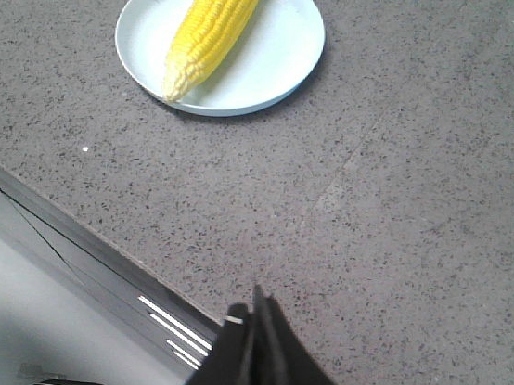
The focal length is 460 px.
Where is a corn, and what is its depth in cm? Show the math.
Position in the image: (209, 38)
Endpoints: (176, 29), (224, 58)
Size in the image = √((224 - 176)² + (58 - 29)²) = 56 px
True size ≈ 4.4 cm
Depth = focal length × true size / size in the image = 460 × 4.4 / 56 = 36.1 cm
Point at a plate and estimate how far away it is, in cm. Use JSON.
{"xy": [282, 56], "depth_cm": 41.9}
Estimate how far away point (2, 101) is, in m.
0.39
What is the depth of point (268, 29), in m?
0.44
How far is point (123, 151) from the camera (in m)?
0.37
